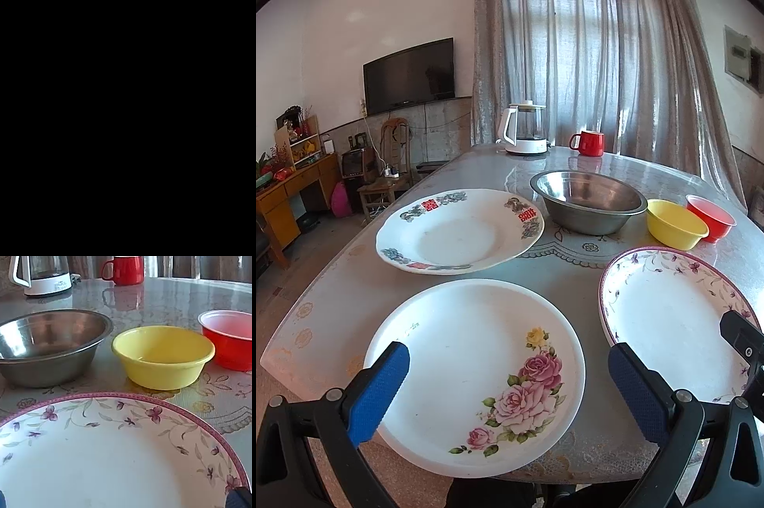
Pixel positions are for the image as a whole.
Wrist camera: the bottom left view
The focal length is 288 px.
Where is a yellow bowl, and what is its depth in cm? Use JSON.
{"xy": [162, 356], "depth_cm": 35.4}
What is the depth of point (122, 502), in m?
0.188
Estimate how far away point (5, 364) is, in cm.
27.1
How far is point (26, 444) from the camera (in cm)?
23.2
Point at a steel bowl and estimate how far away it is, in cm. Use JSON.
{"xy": [44, 346], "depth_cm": 37.7}
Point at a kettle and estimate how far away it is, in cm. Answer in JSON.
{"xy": [43, 266], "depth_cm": 66.9}
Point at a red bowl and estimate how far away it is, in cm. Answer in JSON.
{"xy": [241, 339], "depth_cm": 29.7}
